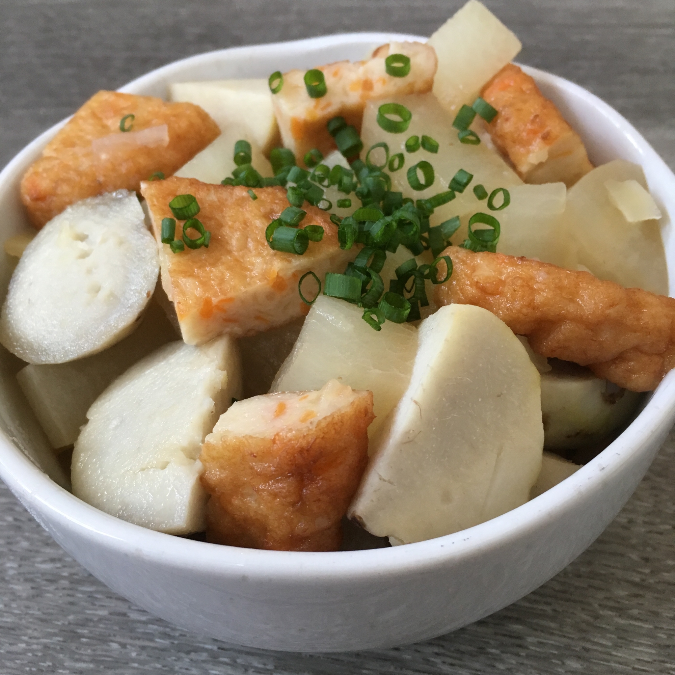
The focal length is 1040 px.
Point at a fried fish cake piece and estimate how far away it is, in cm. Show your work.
Position in the image: (238, 259)
Endpoints: (155, 235), (321, 283)
Apparent size = √((321 - 155)² + (283 - 235)²) = 173 px
Actual size ≈ 3.6 cm
Distance from the camera = focal length × actual size / apparent size = 1040 × 3.6 / 173 = 21.6 cm
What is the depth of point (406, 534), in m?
0.194
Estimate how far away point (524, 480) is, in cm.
20.2
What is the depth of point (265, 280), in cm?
21.3
